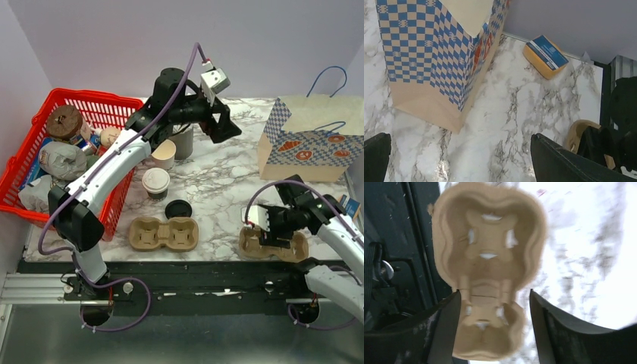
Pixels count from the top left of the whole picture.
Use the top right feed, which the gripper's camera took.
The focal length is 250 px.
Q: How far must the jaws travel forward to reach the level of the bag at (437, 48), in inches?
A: 8.9 in.
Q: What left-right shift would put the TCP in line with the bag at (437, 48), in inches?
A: 1.7 in to the left.
